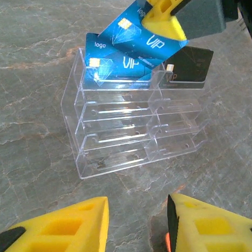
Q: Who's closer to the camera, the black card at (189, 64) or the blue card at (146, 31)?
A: the blue card
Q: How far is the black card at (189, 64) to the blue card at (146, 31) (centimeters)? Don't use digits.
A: eleven centimetres
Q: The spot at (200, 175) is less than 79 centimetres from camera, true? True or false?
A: true
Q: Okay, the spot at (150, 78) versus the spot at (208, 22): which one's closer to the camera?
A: the spot at (208, 22)
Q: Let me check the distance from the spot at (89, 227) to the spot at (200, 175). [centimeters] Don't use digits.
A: twenty-nine centimetres
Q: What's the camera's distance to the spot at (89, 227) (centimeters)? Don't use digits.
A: six centimetres
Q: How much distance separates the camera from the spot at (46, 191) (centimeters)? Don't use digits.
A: twenty-two centimetres
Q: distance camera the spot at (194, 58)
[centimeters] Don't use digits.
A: twenty-eight centimetres
